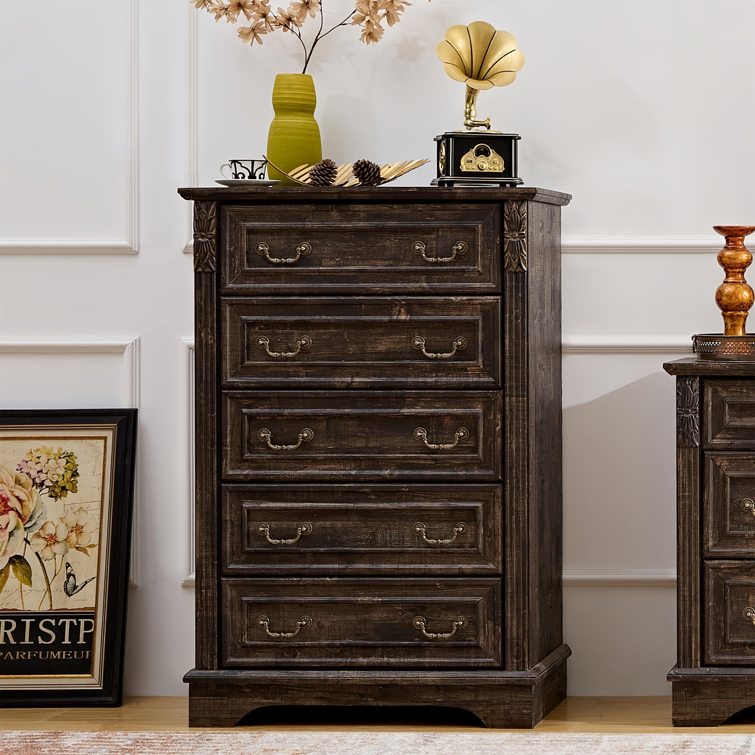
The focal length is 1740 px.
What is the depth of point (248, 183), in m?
4.395
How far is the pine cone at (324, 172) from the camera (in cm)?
438.3
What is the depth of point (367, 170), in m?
4.375
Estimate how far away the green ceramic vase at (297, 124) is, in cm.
476.6
